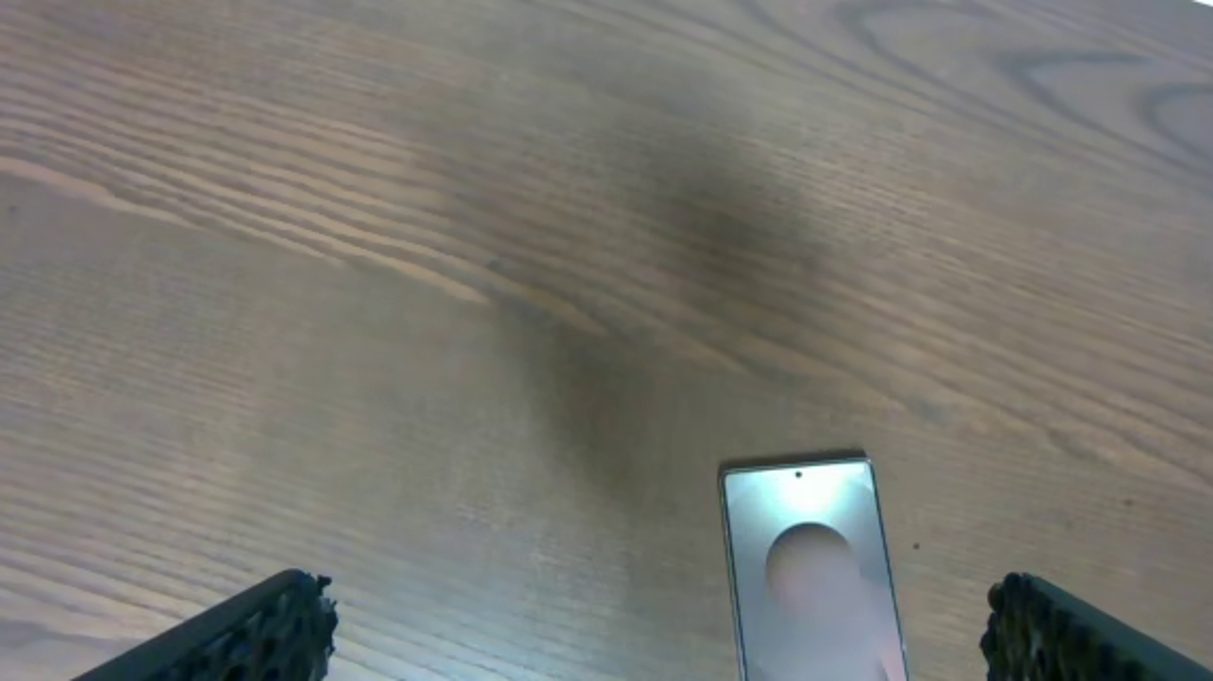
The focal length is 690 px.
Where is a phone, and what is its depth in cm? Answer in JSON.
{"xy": [818, 624], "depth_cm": 31.8}
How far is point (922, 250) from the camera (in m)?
0.395
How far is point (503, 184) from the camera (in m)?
0.376
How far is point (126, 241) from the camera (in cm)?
34.2
